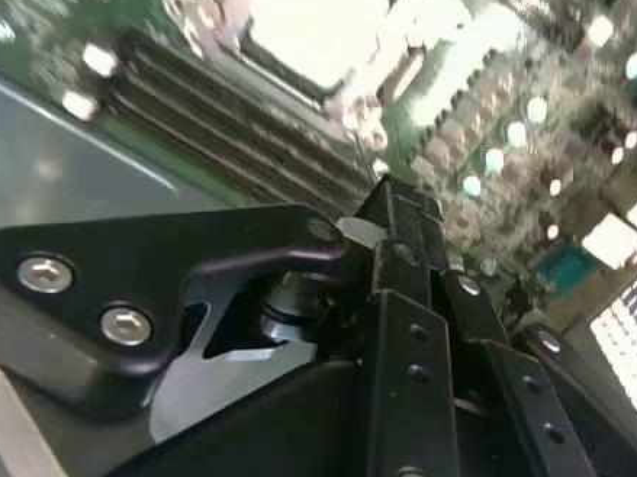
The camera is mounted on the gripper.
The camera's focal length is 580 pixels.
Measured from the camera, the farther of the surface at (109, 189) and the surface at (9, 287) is the surface at (109, 189).
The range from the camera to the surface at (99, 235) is 8.6 cm.
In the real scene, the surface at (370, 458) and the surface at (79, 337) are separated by 3.7 cm, point to point.
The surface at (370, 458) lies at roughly 6.6 cm from the camera.
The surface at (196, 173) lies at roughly 25.8 cm from the camera.
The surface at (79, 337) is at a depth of 6.9 cm.
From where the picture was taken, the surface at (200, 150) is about 25.3 cm away.
